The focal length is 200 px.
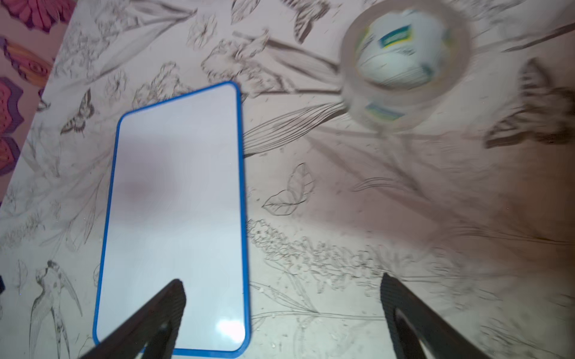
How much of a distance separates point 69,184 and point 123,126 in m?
0.13

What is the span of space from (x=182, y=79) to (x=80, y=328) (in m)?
0.34

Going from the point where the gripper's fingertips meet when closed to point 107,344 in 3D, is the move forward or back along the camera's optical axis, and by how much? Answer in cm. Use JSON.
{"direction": "back", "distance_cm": 3.5}

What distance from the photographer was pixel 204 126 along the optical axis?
0.28m

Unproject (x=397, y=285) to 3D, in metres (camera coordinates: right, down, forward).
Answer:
(0.049, 0.043, 0.085)

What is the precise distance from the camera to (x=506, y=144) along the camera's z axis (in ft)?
0.59

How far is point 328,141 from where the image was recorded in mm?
224

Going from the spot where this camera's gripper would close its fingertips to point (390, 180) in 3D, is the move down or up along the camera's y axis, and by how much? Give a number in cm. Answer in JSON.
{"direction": "up", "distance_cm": 4.6}

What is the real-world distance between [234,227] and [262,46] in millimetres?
227

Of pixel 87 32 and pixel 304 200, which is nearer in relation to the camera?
pixel 304 200

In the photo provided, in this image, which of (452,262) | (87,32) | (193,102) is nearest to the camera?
(452,262)

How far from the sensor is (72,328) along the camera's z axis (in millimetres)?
268

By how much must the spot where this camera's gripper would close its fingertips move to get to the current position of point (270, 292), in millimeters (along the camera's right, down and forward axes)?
(-13, 61, 112)

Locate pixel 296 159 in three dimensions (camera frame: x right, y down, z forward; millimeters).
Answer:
(16, -17, 230)

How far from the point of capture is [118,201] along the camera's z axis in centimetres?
29.1

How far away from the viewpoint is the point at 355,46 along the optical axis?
18.7 centimetres

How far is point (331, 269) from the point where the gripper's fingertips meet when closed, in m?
0.12

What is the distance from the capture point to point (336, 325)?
186 millimetres

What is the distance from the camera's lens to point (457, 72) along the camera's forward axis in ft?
0.52

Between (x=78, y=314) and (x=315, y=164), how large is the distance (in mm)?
362

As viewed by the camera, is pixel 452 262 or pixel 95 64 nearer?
pixel 452 262

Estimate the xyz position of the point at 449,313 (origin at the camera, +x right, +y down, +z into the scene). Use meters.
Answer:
(0.138, 0.105, 0.165)

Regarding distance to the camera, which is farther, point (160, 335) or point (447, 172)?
point (447, 172)

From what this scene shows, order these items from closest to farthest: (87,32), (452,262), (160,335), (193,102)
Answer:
(160,335)
(452,262)
(193,102)
(87,32)

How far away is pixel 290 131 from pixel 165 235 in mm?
200

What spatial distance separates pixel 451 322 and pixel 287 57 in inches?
11.93

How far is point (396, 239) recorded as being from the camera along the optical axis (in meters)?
0.19
